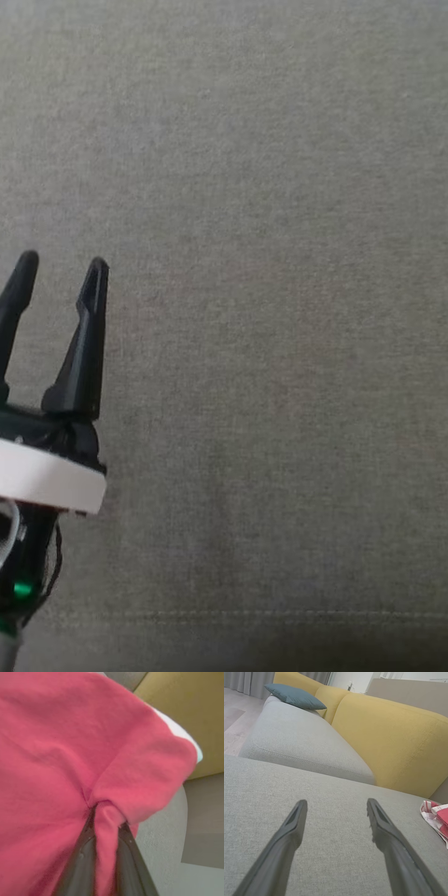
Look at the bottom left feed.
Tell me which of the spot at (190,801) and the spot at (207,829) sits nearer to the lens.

the spot at (207,829)

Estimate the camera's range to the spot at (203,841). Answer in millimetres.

roughly 406mm

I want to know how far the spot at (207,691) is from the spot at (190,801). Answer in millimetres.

roughly 289mm

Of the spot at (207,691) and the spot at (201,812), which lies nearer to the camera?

the spot at (207,691)

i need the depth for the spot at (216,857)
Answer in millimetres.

roughly 445mm

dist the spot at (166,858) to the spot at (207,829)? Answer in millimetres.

roughly 171mm

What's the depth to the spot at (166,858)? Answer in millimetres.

roughly 287mm

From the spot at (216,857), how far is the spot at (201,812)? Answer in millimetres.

roughly 153mm

